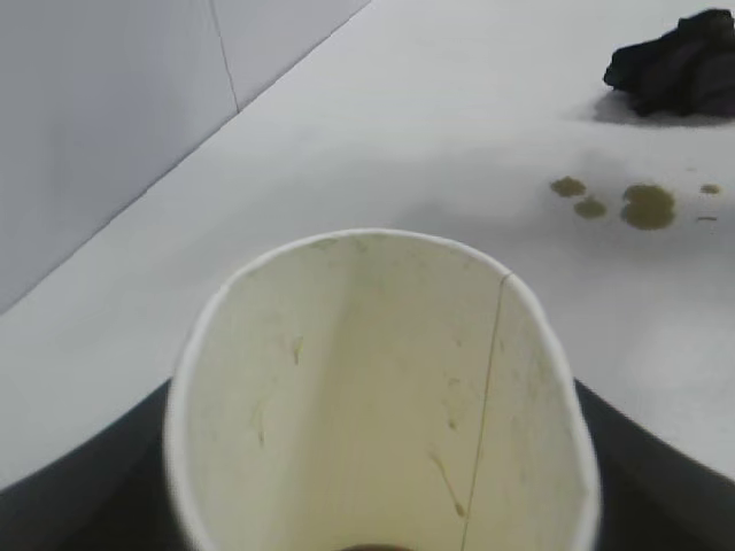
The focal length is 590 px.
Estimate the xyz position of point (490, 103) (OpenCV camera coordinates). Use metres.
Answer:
(0.095, -0.128, 0.487)

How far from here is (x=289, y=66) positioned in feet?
1.97

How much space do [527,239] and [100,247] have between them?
0.29 m

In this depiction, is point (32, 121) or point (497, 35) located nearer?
point (32, 121)

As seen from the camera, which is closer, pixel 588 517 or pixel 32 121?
pixel 588 517

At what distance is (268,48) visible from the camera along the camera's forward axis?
567 millimetres

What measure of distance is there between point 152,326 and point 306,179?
0.515ft

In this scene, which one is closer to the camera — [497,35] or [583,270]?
[583,270]

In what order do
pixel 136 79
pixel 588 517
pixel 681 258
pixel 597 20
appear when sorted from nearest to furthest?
1. pixel 588 517
2. pixel 681 258
3. pixel 136 79
4. pixel 597 20

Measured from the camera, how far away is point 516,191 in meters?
0.38

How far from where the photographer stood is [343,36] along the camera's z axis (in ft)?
2.26

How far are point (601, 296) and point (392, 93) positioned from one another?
30.5cm

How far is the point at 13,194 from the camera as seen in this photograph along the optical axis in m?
0.37

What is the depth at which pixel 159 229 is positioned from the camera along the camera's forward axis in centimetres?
42.2

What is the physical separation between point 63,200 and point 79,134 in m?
0.05

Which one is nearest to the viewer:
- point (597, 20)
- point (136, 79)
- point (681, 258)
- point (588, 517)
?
point (588, 517)

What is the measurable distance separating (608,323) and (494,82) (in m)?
0.30

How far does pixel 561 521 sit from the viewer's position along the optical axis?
0.10m

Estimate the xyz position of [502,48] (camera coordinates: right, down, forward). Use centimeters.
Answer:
(12.5, -20.8, 58.4)

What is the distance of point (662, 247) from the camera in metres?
0.32

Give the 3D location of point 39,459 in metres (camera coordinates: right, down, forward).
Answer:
(-0.157, 0.093, 0.279)

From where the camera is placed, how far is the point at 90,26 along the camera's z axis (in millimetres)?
398
